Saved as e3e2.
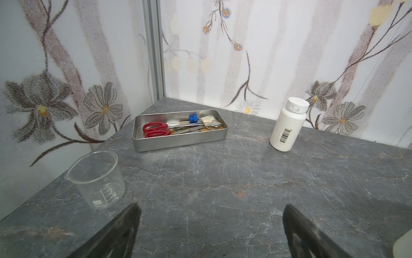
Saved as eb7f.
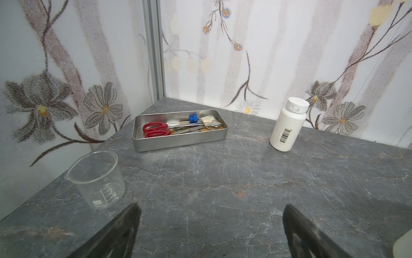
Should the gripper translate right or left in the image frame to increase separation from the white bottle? left
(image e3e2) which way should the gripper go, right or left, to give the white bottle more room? left
